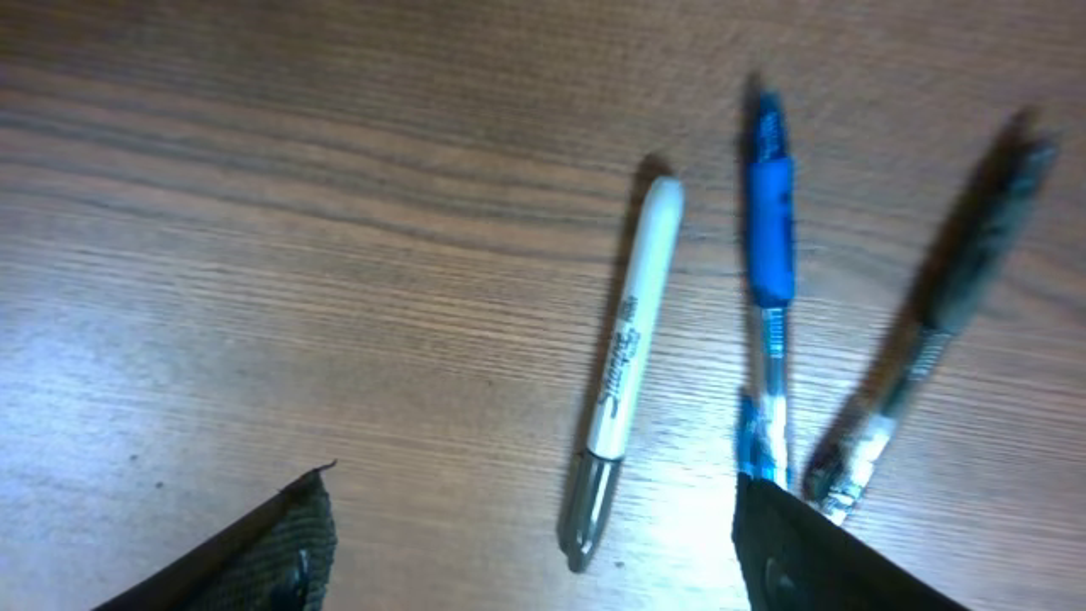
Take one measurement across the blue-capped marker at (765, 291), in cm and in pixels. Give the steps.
True size ≈ 1.1 cm
Endpoints: (750, 291), (792, 292)
Apparent size = √((792 − 750)² + (292 − 291)²) = 42 px
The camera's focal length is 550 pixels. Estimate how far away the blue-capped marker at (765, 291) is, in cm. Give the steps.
Depth = focal length × true size ÷ apparent size = 550 × 1.1 ÷ 42 = 14.4 cm
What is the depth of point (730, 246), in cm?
16.2
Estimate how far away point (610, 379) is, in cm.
16.6
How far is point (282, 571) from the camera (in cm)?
7.6
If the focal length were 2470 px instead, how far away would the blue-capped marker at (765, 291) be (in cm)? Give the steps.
Depth = focal length × true size ÷ apparent size = 2470 × 1.1 ÷ 42 = 64.7 cm
